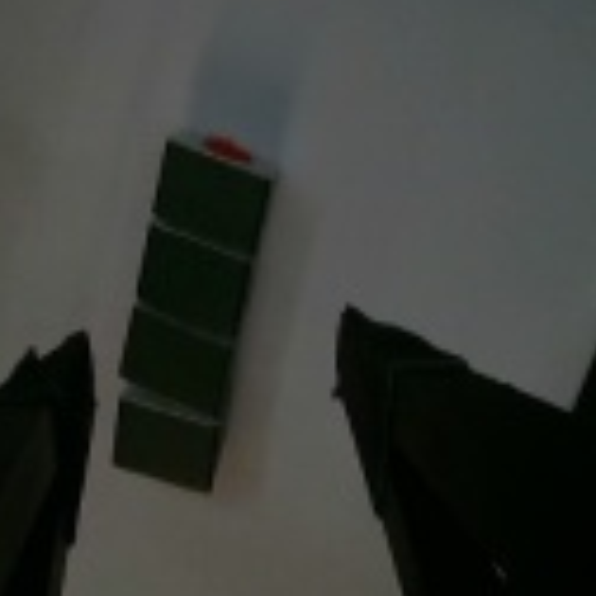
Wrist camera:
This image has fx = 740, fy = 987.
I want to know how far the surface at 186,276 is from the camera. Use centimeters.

23.6 cm, roughly.

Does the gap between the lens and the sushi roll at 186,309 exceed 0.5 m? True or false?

False.

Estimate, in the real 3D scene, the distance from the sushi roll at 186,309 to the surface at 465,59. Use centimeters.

Approximately 11.2 cm.

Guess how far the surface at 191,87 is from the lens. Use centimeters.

Somewhere near 25.9 cm.

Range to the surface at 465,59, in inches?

10.1 in.

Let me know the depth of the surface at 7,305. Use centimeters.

Estimated at 27.2 cm.

